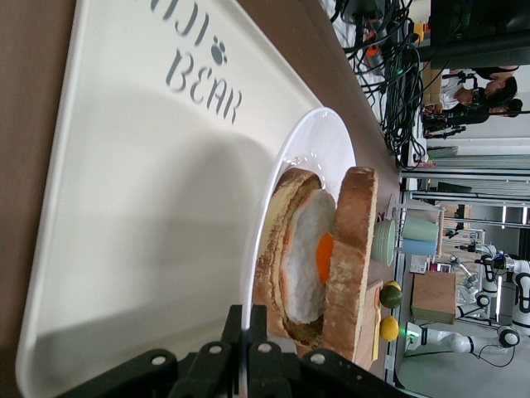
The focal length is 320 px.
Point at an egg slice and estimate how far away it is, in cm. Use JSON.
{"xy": [302, 289], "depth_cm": 18.6}
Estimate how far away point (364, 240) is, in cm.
16.6
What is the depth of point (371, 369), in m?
1.007
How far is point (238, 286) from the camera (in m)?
0.284
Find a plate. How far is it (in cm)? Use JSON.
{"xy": [317, 147], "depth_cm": 23.1}
